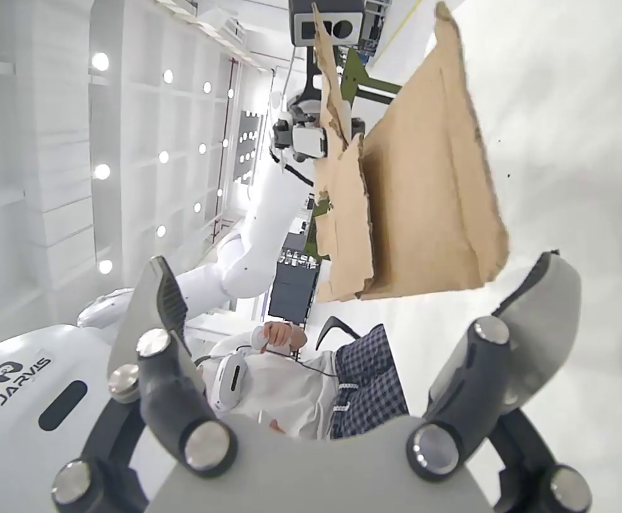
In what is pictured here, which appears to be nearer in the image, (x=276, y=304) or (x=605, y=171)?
(x=605, y=171)

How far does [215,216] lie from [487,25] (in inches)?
229.57

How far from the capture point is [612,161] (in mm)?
161

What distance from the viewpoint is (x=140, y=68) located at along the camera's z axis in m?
3.563

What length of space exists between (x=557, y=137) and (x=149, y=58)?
183.99 inches

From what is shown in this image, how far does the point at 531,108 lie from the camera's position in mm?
239

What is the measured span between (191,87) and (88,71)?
148.8cm

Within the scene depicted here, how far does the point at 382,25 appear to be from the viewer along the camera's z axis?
3.346 meters

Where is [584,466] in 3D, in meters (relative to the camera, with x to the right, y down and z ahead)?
(0.161, 0.127, 0.159)

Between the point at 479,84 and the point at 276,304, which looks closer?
the point at 479,84

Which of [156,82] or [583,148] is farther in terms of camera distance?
[156,82]

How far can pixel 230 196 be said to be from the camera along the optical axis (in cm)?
571.8

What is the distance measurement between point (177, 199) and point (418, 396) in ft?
16.792

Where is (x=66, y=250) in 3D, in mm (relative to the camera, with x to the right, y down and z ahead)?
(-2796, -79, 3627)

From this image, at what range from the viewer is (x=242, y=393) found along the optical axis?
853 mm

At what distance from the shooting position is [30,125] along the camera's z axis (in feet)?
9.453

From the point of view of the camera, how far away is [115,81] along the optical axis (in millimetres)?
3381

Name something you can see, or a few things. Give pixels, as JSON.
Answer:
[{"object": "carton", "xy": [425, 195]}]
